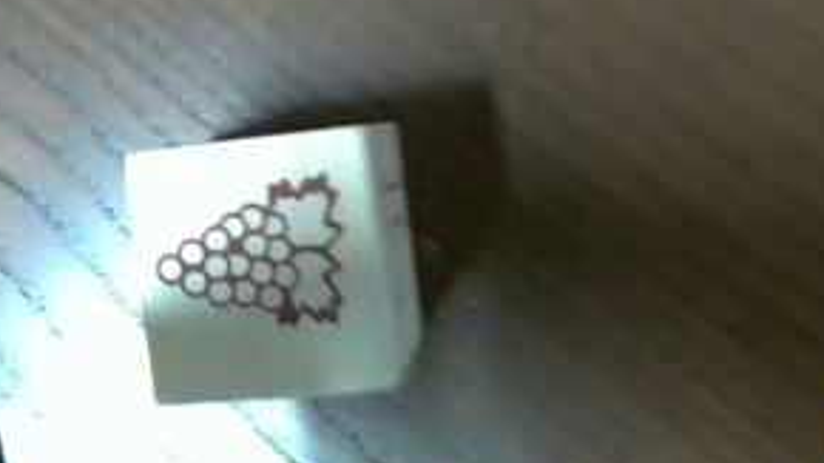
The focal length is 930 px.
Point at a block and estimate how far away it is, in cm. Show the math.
Position in the image: (274, 245)
Edge pixels: (260, 137), (290, 397)
Size in pixels = √((290 - 260)² + (397 - 137)²) = 262 px
Physical size ≈ 3.0 cm
Depth = focal length × physical size / size in pixels = 930 × 3.0 / 262 = 10.6 cm
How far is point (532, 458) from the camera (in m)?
0.13
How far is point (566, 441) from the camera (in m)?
0.13
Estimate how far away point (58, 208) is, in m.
0.14
